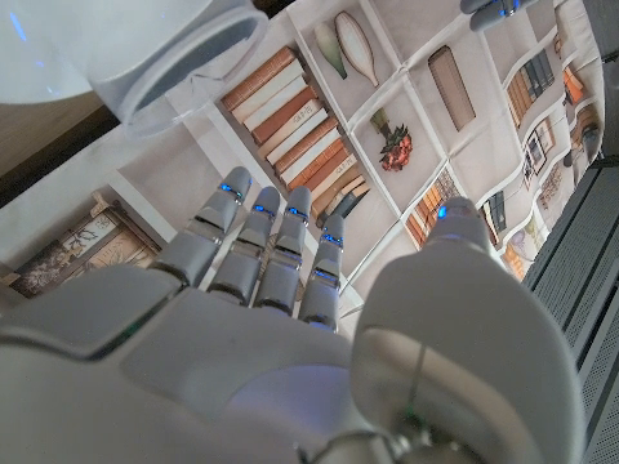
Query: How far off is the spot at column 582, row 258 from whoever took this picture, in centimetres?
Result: The depth is 143.3 cm.
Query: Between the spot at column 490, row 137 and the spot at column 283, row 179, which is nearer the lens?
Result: Should be the spot at column 283, row 179.
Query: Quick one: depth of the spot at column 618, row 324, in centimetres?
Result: About 113.8 cm from the camera.
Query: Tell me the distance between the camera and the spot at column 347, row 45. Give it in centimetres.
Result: It's 50.0 cm away.
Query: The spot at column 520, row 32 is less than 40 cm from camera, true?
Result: Nope
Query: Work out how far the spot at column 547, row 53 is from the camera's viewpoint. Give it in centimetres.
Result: 72.4 cm.
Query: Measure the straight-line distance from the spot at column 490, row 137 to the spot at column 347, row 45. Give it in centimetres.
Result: Around 40.7 cm.
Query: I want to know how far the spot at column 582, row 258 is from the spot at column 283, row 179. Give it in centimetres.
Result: Best guess: 178.8 cm.
